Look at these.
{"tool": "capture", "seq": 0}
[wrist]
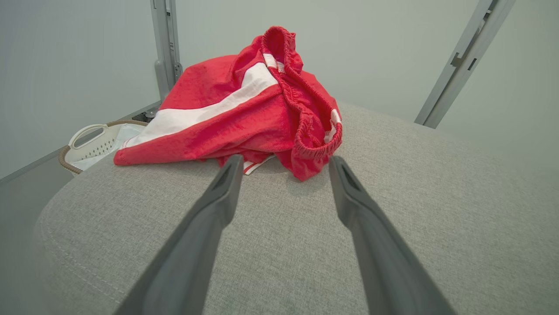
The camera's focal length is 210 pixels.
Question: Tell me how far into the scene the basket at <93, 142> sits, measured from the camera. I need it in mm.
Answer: 628 mm.

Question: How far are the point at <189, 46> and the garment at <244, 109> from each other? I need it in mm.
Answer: 809 mm.

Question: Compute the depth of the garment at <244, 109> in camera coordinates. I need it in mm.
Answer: 229 mm.

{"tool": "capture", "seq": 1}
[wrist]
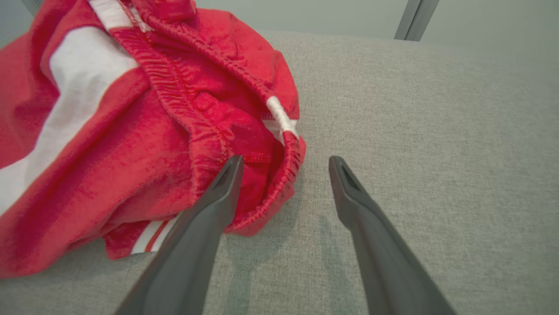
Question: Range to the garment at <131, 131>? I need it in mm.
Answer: 106 mm.

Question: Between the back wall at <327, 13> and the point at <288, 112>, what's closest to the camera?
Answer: The point at <288, 112>.

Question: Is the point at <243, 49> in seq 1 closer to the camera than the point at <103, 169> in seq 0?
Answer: Yep.

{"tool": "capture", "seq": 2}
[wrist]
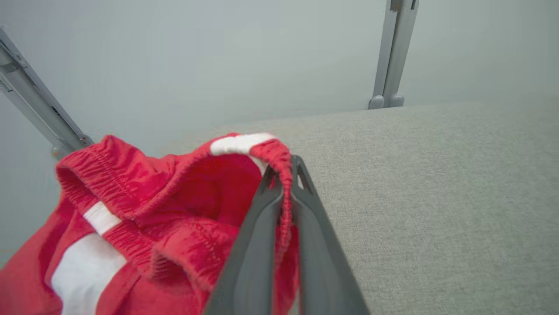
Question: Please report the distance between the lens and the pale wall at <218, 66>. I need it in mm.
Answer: 579 mm.

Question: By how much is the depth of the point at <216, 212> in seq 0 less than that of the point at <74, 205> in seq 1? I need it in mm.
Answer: 26 mm.

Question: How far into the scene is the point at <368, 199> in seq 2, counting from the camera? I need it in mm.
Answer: 225 mm.

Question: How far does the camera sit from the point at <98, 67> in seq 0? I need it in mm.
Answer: 641 mm.

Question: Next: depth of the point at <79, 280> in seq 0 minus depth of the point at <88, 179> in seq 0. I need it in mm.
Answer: -68 mm.

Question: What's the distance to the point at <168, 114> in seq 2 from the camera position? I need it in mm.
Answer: 671 mm.

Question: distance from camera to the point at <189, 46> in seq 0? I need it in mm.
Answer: 861 mm.

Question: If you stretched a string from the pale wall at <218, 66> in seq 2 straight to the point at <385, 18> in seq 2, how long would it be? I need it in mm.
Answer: 442 mm.

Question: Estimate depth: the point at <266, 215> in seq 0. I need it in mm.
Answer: 215 mm.

